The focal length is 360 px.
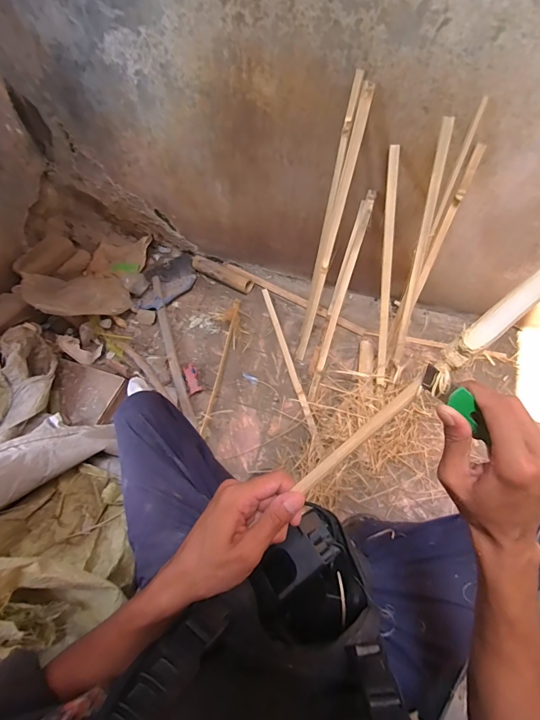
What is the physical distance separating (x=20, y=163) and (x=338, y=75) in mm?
1055

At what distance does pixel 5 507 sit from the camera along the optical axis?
2.676ft

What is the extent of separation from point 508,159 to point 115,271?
1254 mm

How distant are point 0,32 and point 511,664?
155.1 centimetres

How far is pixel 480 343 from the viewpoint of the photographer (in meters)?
0.265

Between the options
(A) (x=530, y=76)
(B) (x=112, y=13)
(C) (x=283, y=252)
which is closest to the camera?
(A) (x=530, y=76)

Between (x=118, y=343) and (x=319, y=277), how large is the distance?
69.5 centimetres

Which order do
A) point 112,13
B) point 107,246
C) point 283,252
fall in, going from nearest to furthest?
point 112,13 < point 283,252 < point 107,246

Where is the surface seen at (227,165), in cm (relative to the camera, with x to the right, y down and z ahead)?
(-12.6, -57.3, 104.3)

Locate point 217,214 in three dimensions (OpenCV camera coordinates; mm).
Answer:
(-177, -494, 1206)

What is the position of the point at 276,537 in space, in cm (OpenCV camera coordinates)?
(0.6, 16.4, 33.1)

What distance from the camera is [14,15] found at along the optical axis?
0.876 metres

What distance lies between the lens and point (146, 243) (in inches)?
54.06

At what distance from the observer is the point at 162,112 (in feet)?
3.169

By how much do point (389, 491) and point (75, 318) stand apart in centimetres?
109.4

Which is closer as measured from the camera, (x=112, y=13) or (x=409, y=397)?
(x=409, y=397)

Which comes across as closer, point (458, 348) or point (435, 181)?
point (458, 348)

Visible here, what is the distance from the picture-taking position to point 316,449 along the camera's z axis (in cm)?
98.2

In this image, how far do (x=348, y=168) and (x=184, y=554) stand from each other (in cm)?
87.1

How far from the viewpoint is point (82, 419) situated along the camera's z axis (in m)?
1.059

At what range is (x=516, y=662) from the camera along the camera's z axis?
0.310 metres

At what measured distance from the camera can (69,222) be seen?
1427mm

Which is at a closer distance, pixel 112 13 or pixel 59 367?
pixel 112 13
